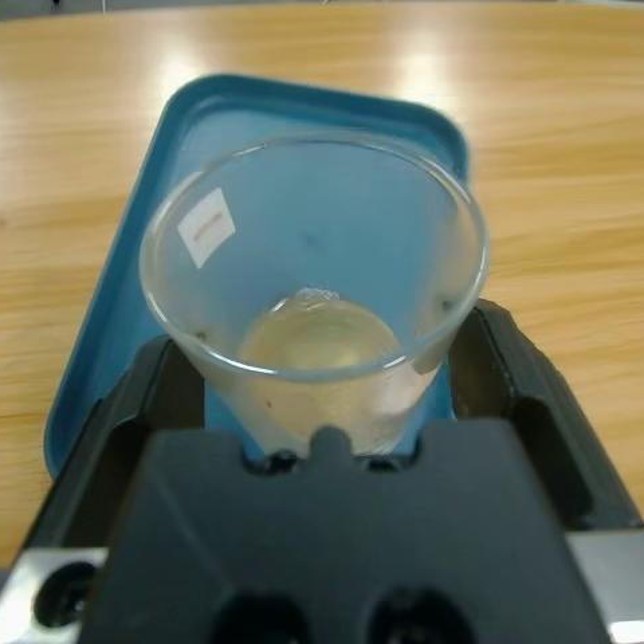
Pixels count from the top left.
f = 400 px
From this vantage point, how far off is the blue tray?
9.1 in

